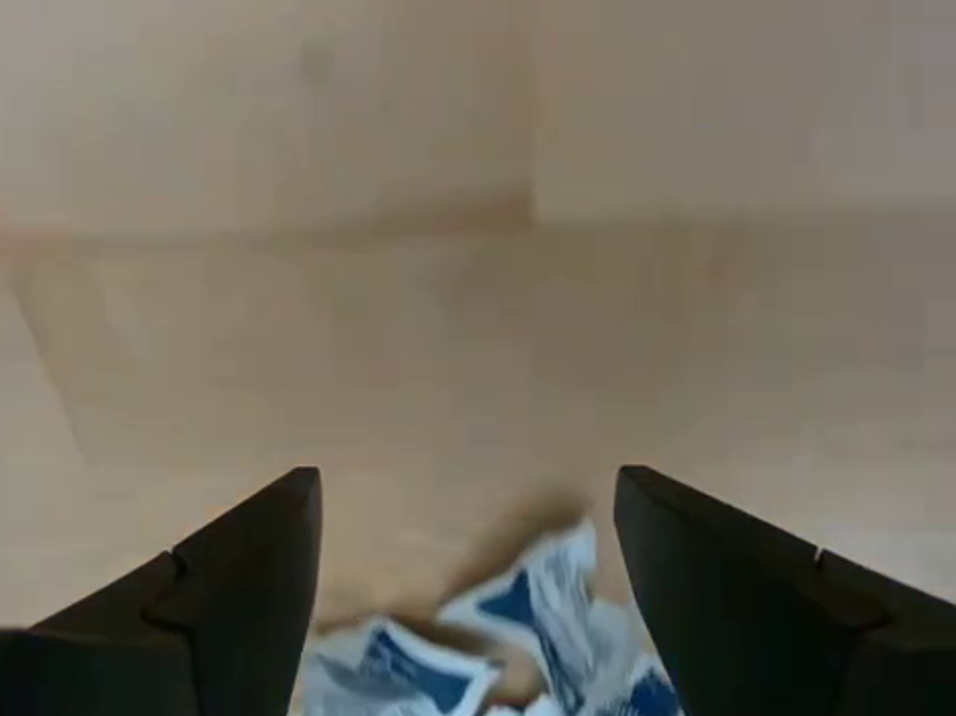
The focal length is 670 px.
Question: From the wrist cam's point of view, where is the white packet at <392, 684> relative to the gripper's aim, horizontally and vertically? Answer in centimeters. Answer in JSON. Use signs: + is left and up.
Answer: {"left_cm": 1.3, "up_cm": -7.2}

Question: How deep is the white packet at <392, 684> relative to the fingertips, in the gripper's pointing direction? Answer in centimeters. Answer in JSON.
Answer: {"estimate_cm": 3.0}

